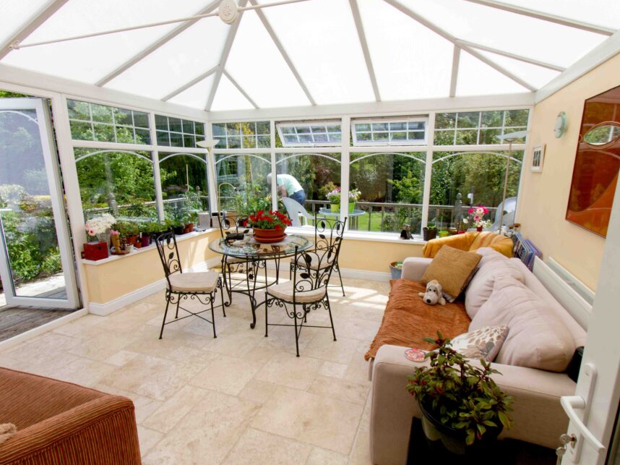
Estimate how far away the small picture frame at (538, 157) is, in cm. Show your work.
Opposite edges: (539, 145), (536, 172)
Actual size ≈ 27.0 cm
Size in pixels = √((539 - 536)² + (172 - 145)²) = 27 px
Focal length ≈ 330 px
Distance from the camera = focal length · actual size / size in pixels = 330 · 27.0 / 27 = 330.0 cm
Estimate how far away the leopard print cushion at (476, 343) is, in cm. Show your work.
Opposite edges: (449, 342), (505, 339)
Actual size ≈ 30.4 cm
Size in pixels = √((505 - 449)² + (342 - 339)²) = 56 px
Distance from the camera = focal length · actual size / size in pixels = 330 · 30.4 / 56 = 179.1 cm
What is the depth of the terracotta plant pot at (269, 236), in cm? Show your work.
Opposite edges: (252, 235), (286, 235)
Actual size ≈ 34.7 cm
Size in pixels = 286 - 252 = 34 px
Distance from the camera = focal length · actual size / size in pixels = 330 · 34.7 / 34 = 336.8 cm
